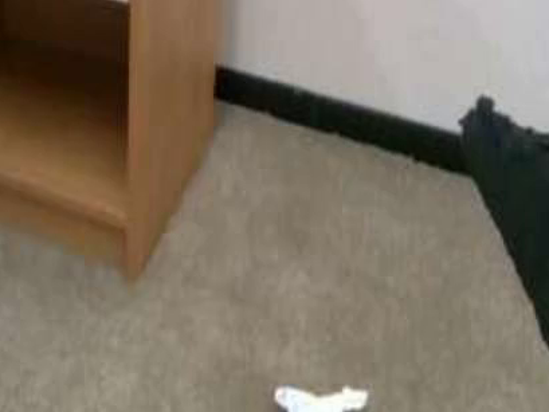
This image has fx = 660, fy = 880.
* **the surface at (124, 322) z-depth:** 75 cm
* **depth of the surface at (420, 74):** 102 cm
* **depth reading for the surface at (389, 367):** 78 cm
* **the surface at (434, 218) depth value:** 98 cm
